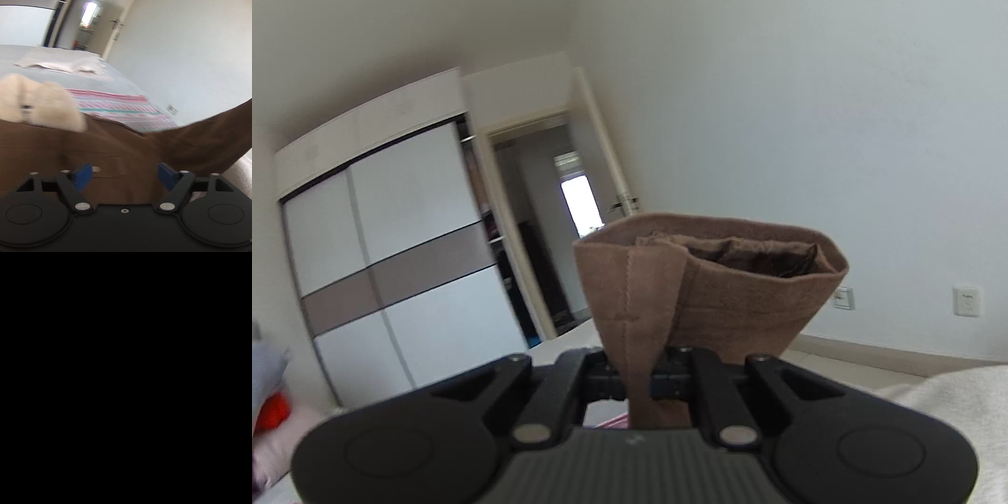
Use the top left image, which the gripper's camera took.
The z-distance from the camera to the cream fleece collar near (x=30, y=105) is 11.5 inches.
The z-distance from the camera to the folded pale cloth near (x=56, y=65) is 23.9 inches.
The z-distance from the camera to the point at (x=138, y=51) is 61.6 inches.
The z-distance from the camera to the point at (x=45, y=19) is 49.3 inches.
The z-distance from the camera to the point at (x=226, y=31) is 33.4 inches.
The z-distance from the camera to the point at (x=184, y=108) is 49.9 inches.
